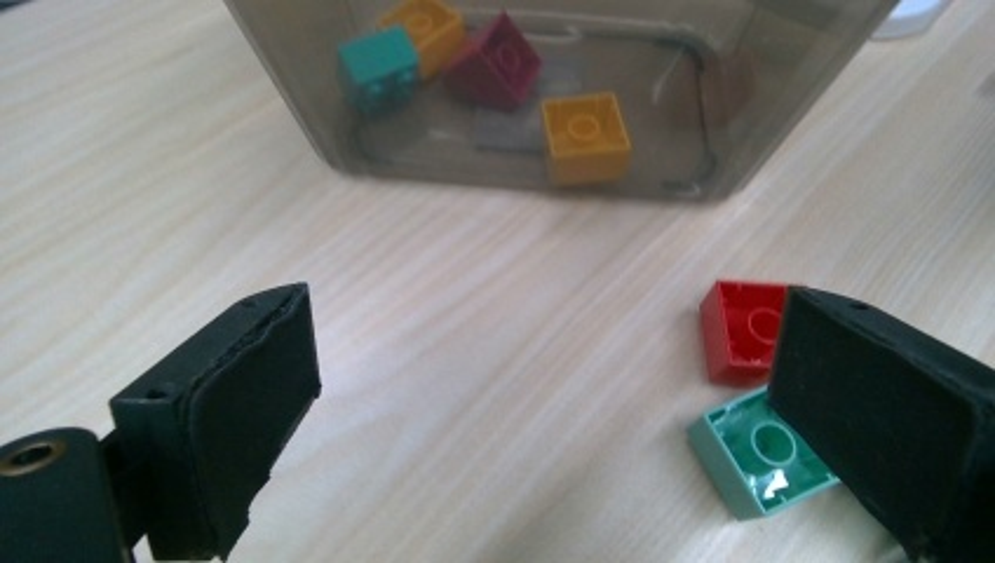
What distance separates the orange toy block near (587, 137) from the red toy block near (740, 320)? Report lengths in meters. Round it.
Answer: 0.09 meters
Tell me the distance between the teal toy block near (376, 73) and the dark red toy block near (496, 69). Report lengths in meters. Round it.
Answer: 0.04 meters
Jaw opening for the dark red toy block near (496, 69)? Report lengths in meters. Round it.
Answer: 0.03 meters
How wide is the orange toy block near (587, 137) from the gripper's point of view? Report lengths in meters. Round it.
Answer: 0.03 meters
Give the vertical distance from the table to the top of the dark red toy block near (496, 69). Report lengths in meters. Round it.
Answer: 0.08 meters
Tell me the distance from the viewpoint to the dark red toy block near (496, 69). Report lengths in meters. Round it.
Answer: 0.17 meters
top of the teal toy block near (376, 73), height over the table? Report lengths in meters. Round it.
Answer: 0.08 meters
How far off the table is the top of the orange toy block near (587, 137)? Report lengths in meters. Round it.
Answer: 0.06 meters
